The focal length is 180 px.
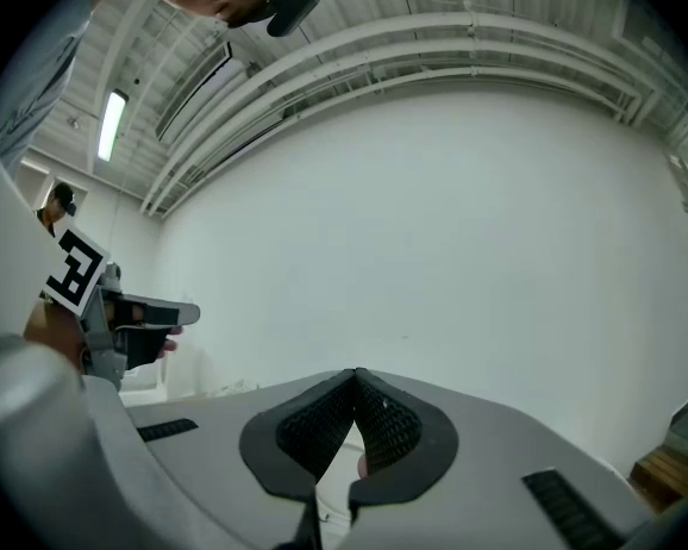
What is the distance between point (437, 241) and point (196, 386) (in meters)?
1.78

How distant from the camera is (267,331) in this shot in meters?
0.83

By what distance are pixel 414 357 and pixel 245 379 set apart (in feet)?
2.85

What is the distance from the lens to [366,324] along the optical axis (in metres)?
0.66

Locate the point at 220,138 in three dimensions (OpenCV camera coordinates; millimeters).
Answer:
(-1062, -1178, 1175)

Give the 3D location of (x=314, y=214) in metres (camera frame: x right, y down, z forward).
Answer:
(-0.150, -0.308, 0.894)

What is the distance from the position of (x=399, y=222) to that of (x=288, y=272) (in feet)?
1.84

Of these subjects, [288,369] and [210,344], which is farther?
[210,344]

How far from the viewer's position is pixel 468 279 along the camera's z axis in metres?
0.55

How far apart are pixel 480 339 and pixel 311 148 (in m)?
1.40

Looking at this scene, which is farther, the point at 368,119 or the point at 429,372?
the point at 368,119

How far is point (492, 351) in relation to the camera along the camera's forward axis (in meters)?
0.46

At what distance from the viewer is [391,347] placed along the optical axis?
0.60 m

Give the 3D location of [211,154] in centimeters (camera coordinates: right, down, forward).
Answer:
(-133.3, -122.1, 139.3)

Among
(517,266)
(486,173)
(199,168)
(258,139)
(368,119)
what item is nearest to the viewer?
(517,266)

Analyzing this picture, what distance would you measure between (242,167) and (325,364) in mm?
1786

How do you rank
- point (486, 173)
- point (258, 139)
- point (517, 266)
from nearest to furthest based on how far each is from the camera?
point (517, 266) → point (486, 173) → point (258, 139)

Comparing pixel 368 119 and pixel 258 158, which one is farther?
pixel 258 158

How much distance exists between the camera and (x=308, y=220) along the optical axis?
2.948 ft

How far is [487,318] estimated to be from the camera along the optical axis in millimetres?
492

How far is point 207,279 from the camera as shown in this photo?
1182 millimetres

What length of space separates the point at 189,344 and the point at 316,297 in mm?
1242

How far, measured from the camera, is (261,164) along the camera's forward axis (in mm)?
1282
